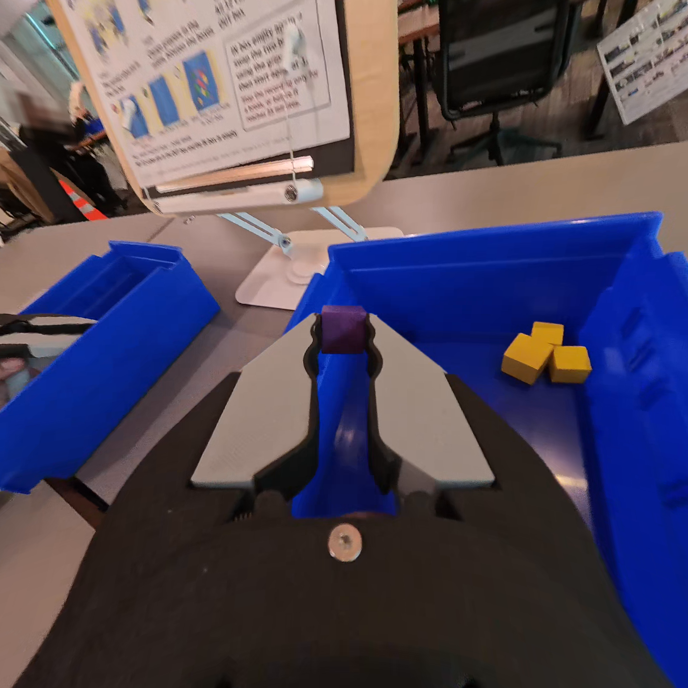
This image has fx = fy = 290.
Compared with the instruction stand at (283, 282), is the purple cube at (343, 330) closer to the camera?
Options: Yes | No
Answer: Yes
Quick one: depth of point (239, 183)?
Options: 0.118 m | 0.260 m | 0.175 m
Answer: 0.260 m
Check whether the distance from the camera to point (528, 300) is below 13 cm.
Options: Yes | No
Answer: No
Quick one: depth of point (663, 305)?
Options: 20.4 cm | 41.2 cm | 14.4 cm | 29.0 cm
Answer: 14.4 cm
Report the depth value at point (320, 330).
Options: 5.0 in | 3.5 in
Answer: 5.0 in
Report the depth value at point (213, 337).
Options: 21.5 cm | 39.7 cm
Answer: 39.7 cm
